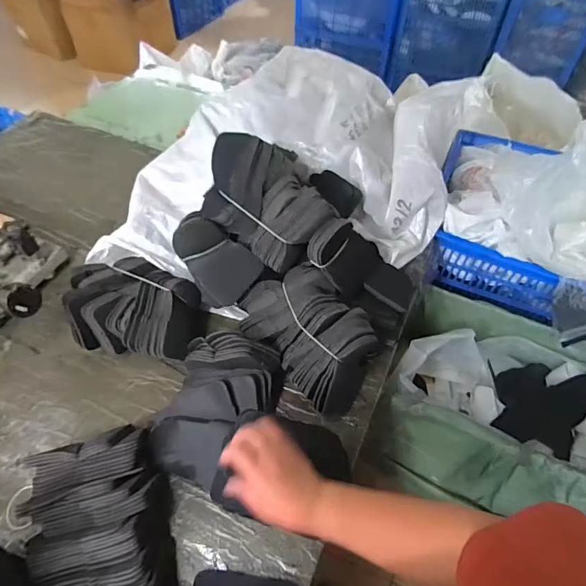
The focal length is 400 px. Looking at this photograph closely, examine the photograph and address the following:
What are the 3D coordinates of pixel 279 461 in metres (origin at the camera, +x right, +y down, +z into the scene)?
(-0.015, 0.194, 0.451)

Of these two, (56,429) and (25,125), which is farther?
(25,125)

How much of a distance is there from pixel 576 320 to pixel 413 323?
0.38 metres

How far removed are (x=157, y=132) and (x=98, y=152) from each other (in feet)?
0.69

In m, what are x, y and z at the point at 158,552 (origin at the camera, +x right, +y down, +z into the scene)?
(-0.182, 0.353, 0.535)

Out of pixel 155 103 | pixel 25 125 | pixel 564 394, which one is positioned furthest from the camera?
pixel 155 103

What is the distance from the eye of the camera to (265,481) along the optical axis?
43.2cm

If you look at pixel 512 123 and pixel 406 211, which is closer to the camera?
pixel 406 211

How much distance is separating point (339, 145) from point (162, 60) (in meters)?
1.72

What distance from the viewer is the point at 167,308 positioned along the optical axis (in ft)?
2.32

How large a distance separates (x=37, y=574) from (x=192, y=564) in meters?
0.19

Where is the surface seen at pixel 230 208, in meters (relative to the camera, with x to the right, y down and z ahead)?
(-0.103, -0.139, 0.669)

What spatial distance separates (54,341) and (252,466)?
1.763 feet

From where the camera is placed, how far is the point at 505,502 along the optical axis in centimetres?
85.7

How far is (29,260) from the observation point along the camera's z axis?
827 mm

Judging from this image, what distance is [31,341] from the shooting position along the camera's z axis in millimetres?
773

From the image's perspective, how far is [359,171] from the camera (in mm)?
851

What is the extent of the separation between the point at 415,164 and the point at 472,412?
59.2 cm

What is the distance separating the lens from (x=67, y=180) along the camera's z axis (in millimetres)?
1106

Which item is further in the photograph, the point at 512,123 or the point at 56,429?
the point at 512,123

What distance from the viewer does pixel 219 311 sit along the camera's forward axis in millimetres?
810

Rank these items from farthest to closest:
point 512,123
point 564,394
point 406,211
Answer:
point 512,123
point 564,394
point 406,211

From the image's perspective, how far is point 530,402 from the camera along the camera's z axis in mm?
932
